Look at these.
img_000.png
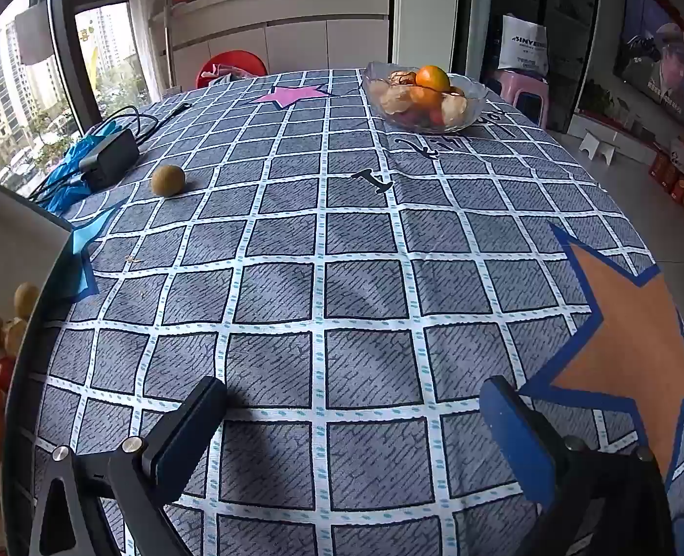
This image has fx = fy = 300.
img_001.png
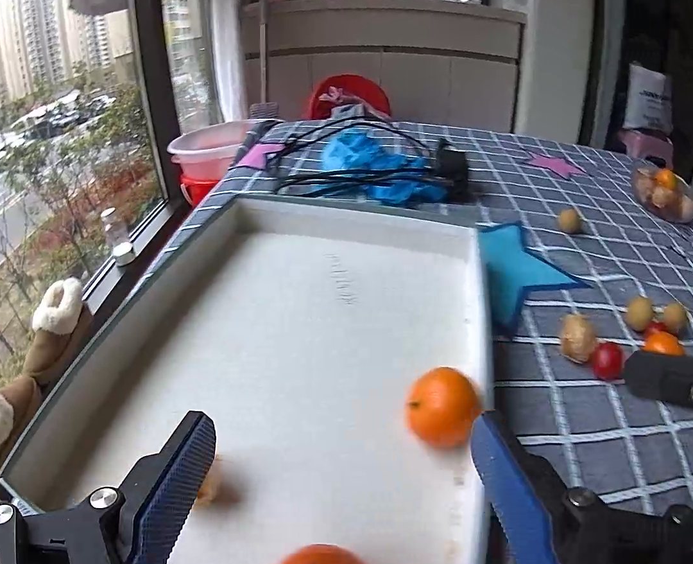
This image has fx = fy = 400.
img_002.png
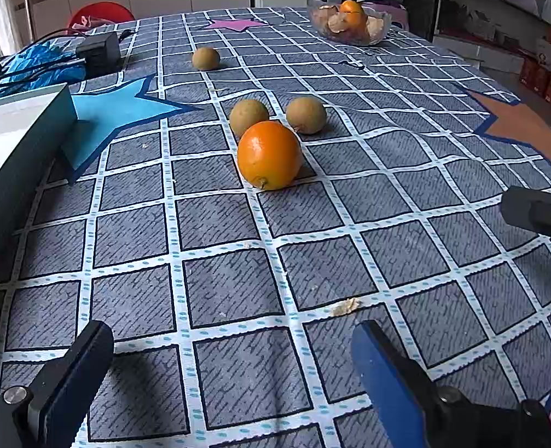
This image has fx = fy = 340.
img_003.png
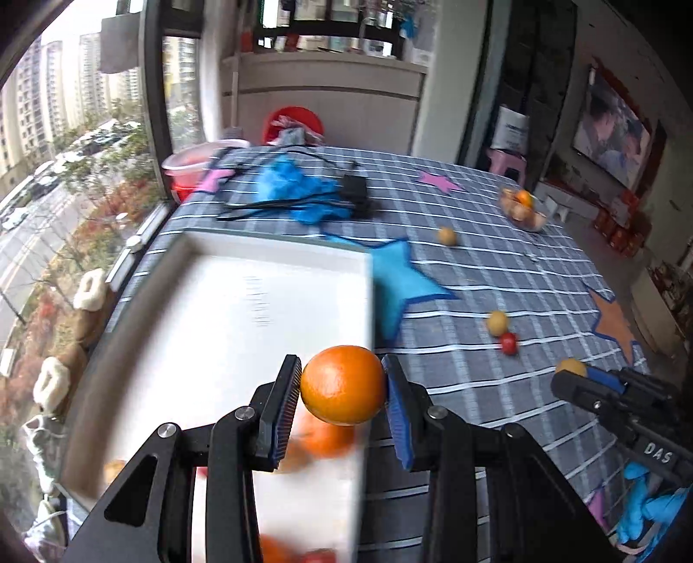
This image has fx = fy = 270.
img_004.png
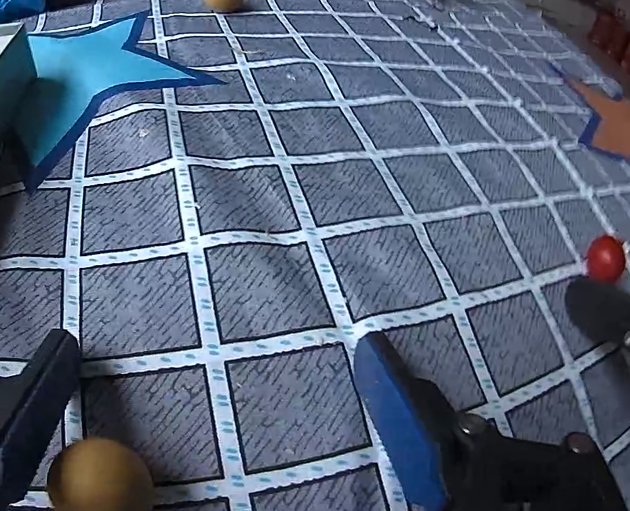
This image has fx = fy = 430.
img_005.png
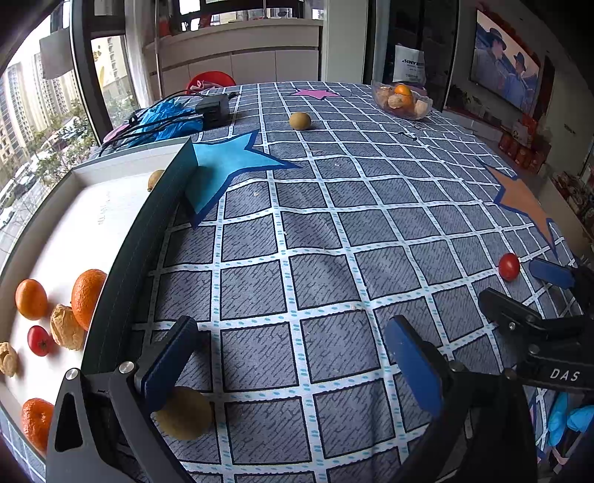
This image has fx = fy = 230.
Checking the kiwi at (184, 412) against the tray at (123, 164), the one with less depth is the kiwi.
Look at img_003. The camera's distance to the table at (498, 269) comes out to 31.2 cm.
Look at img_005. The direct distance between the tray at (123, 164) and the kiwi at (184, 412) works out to 25.9 cm.
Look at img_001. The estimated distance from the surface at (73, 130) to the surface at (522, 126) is 163.5 cm.
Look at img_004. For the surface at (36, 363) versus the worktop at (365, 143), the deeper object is the worktop at (365, 143).
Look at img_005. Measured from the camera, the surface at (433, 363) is 6.2 cm away.
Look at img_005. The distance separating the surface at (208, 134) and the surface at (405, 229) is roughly 26.5 cm.
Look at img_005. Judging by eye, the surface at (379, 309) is 11.9 cm from the camera.
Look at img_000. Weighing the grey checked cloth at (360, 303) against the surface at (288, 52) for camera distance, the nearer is the grey checked cloth at (360, 303).
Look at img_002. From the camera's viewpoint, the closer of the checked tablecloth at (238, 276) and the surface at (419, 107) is the checked tablecloth at (238, 276).
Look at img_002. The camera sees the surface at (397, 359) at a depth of 8.7 cm.
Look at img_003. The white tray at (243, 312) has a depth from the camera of 22.9 cm.
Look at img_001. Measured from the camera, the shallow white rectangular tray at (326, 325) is 24.9 cm away.
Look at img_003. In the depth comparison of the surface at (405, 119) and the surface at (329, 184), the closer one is the surface at (329, 184).
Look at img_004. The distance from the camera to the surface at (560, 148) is 22.9 cm.
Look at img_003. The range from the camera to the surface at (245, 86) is 105.8 cm.
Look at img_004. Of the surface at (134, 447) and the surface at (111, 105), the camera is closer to the surface at (134, 447).
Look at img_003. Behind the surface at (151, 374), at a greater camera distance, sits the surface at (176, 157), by 73.7 cm.
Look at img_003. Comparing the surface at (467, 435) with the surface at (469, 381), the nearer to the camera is the surface at (467, 435).
